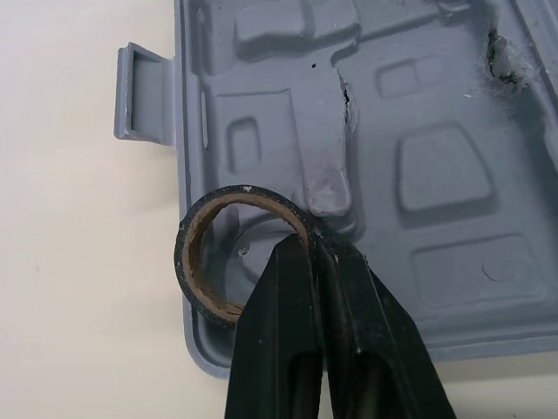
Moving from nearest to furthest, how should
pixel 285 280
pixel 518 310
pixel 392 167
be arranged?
pixel 285 280
pixel 518 310
pixel 392 167

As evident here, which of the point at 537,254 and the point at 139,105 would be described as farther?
the point at 139,105

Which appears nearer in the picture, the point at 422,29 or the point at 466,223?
the point at 466,223

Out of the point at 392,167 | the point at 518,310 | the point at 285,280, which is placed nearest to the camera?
the point at 285,280

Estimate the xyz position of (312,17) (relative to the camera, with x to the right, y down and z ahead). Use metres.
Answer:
(0.012, -0.075, 0.131)

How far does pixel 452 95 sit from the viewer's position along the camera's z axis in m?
0.117

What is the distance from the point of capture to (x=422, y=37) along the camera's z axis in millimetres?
126

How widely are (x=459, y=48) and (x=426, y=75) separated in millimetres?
15

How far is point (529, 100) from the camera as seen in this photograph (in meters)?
0.100

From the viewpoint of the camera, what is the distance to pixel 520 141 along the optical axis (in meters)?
0.106

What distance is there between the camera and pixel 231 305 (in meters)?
0.100

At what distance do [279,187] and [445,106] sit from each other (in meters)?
0.063

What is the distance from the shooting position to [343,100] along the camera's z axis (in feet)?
0.380

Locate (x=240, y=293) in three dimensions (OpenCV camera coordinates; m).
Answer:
(-0.013, 0.027, 0.114)

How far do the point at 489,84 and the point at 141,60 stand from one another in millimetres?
124

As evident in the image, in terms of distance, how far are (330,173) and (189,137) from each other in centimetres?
5.5

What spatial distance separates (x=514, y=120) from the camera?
107 mm

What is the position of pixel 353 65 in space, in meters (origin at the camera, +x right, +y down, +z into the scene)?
(0.028, -0.056, 0.132)

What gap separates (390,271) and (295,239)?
3.5 centimetres

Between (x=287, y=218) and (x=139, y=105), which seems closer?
(x=287, y=218)

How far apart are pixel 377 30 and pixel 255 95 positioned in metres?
0.053

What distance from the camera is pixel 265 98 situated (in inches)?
5.35

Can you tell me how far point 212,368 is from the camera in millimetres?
98
